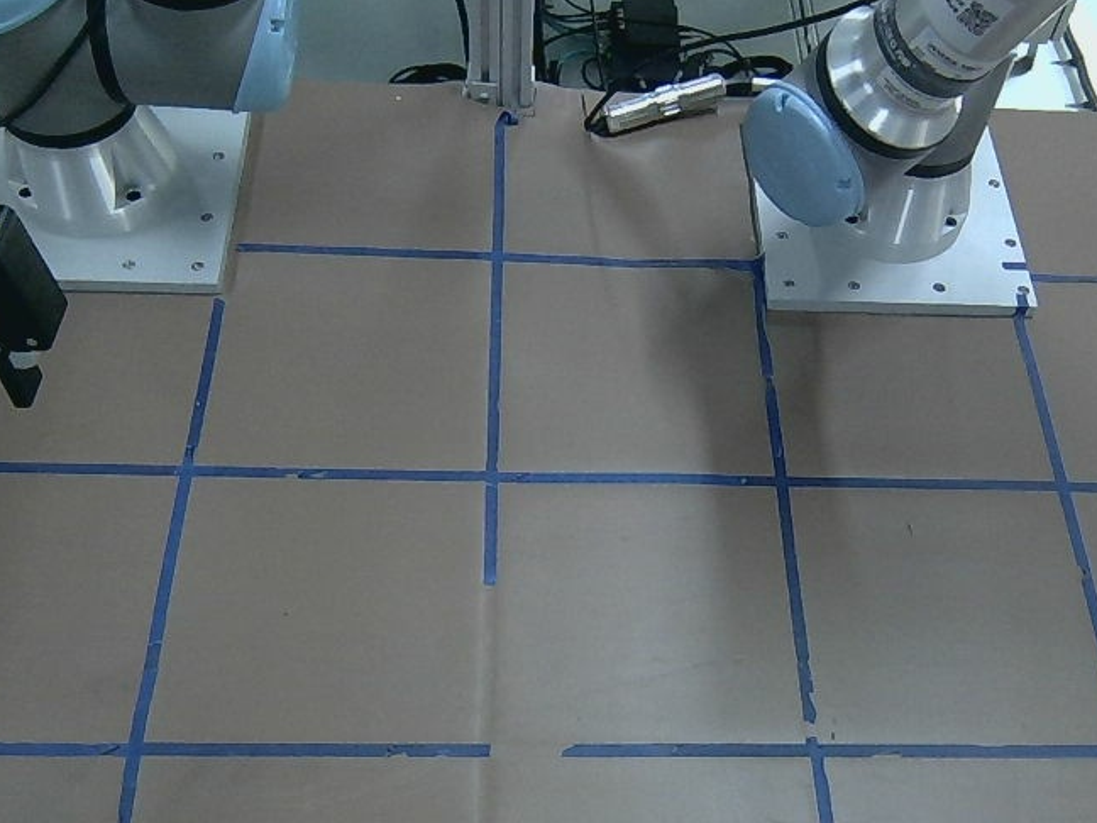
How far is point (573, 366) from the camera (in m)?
1.03
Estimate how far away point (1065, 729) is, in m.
0.88
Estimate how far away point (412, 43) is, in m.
2.27
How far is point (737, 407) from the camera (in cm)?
102.2
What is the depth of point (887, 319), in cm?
108.2
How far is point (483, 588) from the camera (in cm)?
91.5
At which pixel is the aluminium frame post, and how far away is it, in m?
(501, 71), 1.160 m
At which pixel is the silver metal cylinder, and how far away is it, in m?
(632, 112), 1.169 m
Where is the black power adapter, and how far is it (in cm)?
(649, 14), 228.4 cm
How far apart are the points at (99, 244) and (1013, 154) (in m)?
0.89
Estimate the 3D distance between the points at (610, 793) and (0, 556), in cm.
50.4
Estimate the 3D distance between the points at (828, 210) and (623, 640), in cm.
36.8
